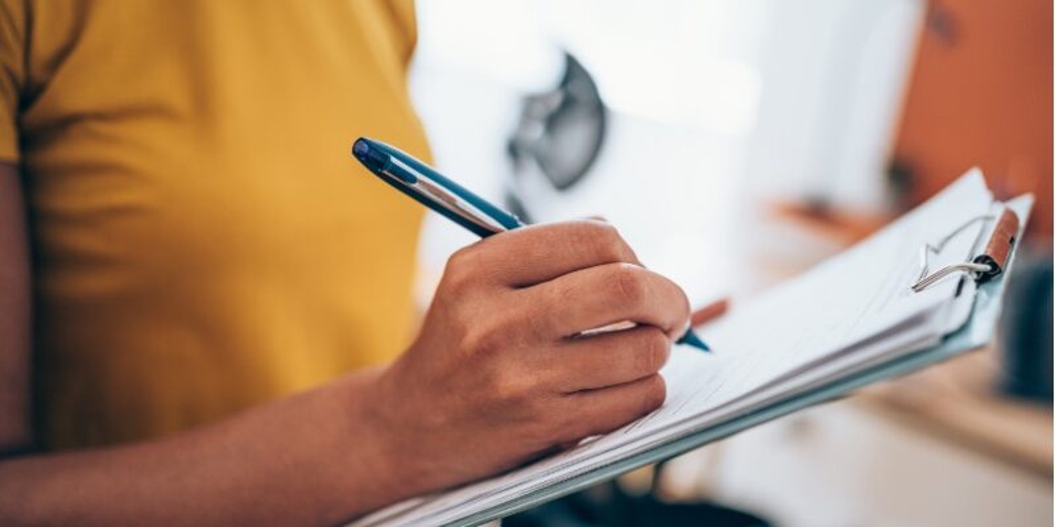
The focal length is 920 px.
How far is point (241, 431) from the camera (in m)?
0.360
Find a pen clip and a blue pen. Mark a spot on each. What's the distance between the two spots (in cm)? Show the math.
Pen clip: pixel (445, 198), depth ≈ 31.4 cm
Blue pen: pixel (447, 198), depth ≈ 31.4 cm
Offset across the image ≈ 0.1 cm
Depth offset = 31.4 − 31.4 = 0.0 cm
Distance = √(offset across the image² + depth offset²) = √(0.1² + 0.0²) = 0.1 cm
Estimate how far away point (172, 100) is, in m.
0.387
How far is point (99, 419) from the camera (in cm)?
42.2
